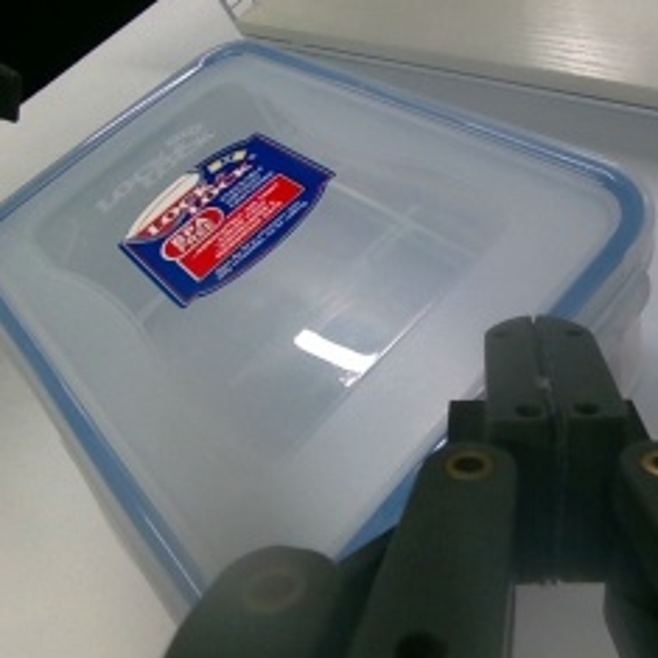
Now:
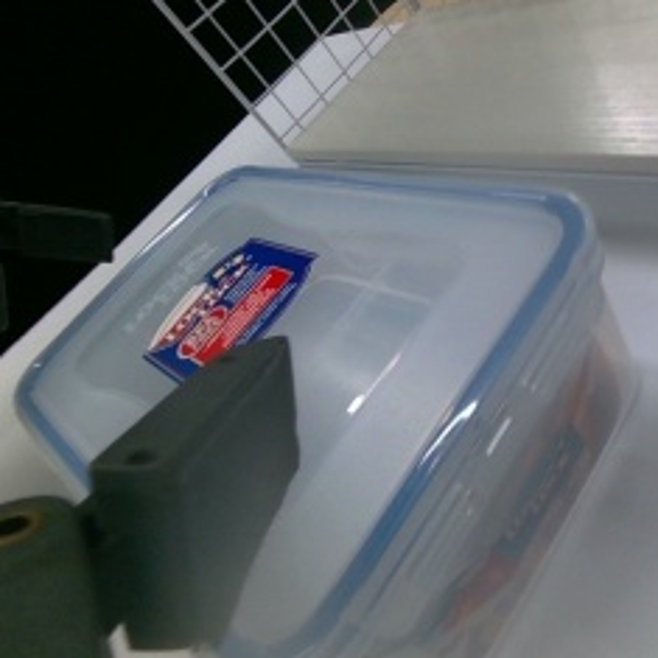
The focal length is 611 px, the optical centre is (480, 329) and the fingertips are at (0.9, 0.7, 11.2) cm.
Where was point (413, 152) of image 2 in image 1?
[373, 44]
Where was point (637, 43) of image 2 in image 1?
out of view
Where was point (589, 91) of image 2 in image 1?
[558, 10]
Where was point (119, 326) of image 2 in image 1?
[89, 200]
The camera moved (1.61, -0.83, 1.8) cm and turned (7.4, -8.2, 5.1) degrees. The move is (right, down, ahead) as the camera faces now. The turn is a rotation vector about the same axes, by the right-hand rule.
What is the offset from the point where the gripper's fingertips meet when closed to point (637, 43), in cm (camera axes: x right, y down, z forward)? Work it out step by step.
Match in image 1: out of view, so can't triangulate
Estimated depth ≈ 27.4 cm
Right of the camera = (x - centre x) * depth / focal length = (637 - 480) * 27.4 / 611 = 7.0 cm
Down from the camera = (y - centre y) * depth / focal length = (43 - 329) * 27.4 / 611 = -12.8 cm
From the fingertips = (right, down, depth) - fingertips = (7.0, -12.8, 27.4) - (0.9, 0.7, 11.2) = (6.1, -13.5, 16.2) cm
Is that point where the fingertips would close? no
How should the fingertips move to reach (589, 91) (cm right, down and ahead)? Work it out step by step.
Match in image 1: (558, 10)
Lens distortion: small
With the camera's turn undone = (558, 10) rotated by (-7.4, 8.2, -5.1) degrees = (617, 89)
Shift in x = 617 - 589 = 28 px
Pixels from centre = 617 - 480 = 137 px
Depth = (focal length * move right - pixels from centre * move ahead) / shift = (611 * 1.61 - 137 * 1.8) / 28 = (983.71 - 246.6) / 28 = 737.11 / 28 = 26.3 cm
Right of the camera = (x - centre x) * depth / focal length = (589 - 480) * 26.3 / 611 = 4.7 cm
Down from the camera = (y - centre y) * depth / focal length = (91 - 329) * 26.3 / 611 = -10.2 cm
From the fingertips = (right, down, depth) - fingertips = (4.7, -10.2, 26.3) - (0.9, 0.7, 11.2) = (3.8, -10.9, 15.1) cm
Is that point where the fingertips would close? no
